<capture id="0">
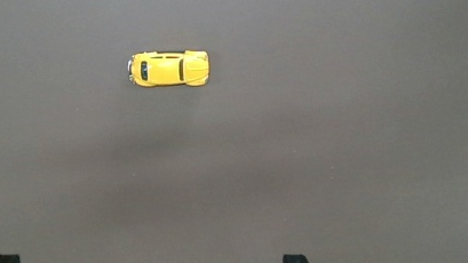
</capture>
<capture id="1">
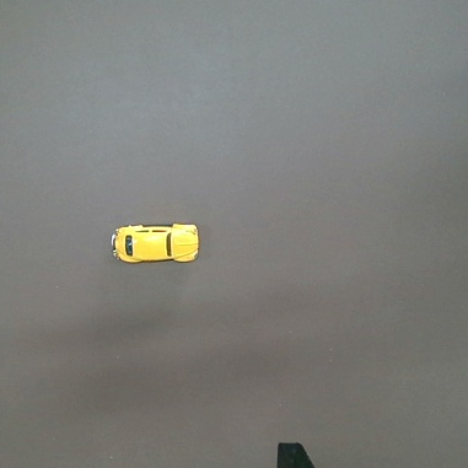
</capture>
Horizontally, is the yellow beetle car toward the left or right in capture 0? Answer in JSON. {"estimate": "left"}
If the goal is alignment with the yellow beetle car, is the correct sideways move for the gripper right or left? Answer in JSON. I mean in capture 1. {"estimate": "left"}
